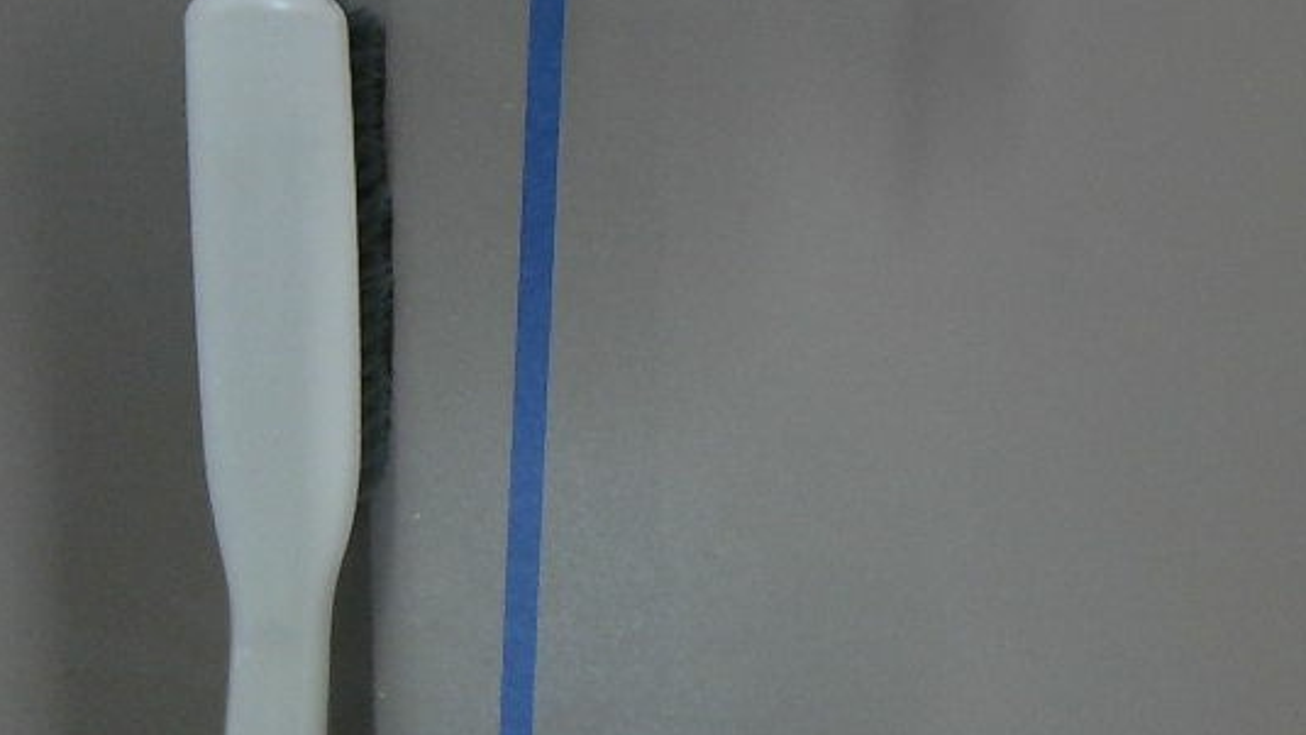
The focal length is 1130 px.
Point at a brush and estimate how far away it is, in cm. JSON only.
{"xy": [289, 194], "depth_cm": 28.5}
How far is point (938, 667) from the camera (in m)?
0.354
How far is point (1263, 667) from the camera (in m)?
0.364
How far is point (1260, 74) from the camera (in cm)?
34.4
